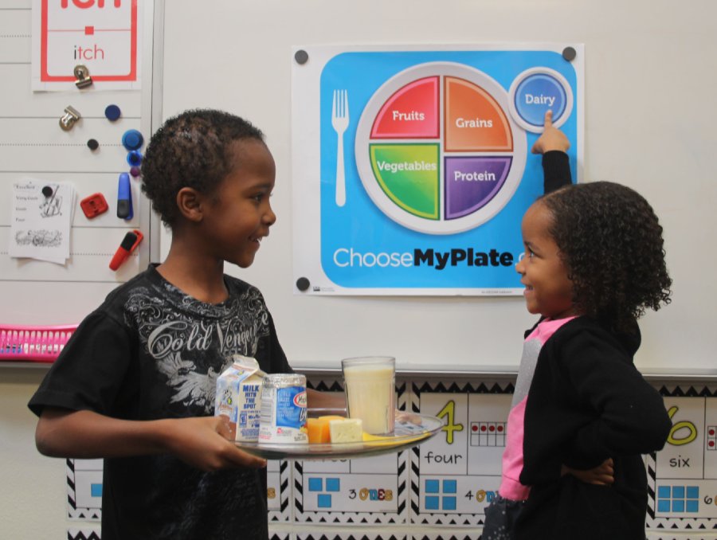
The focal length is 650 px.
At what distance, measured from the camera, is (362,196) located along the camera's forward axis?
1452 millimetres

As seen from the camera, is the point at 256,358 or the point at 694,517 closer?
the point at 256,358

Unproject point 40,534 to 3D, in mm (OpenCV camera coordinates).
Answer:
(-741, 615, 1515)

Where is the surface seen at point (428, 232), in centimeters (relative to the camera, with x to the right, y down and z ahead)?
(15, -8, 145)

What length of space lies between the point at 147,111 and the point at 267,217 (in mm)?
701

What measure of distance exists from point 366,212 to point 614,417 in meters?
0.75

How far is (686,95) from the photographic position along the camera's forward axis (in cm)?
143

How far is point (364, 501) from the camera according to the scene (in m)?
1.45

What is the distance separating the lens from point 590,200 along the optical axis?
39.1 inches

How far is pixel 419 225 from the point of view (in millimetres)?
1445

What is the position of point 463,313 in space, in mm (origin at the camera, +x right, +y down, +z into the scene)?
(233, 96, 1445)

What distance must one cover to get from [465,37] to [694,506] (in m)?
1.14

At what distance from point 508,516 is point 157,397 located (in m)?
0.57

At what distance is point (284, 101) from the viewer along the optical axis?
1464 millimetres

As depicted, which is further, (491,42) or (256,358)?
(491,42)

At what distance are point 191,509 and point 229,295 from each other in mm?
303

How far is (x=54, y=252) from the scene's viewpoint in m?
1.50

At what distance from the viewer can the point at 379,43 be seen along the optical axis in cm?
145

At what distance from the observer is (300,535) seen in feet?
4.80

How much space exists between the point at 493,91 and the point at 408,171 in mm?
257
